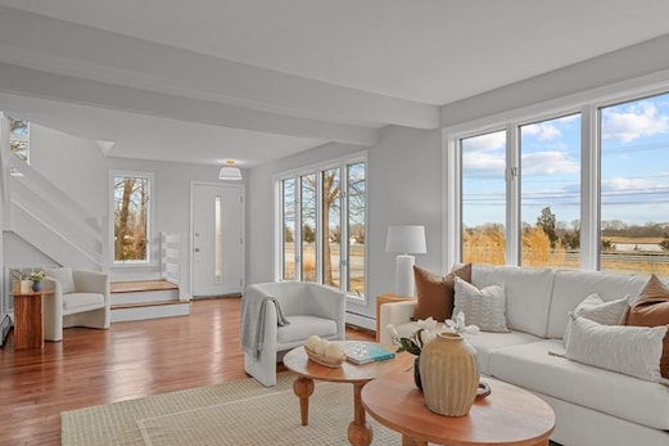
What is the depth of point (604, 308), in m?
2.691
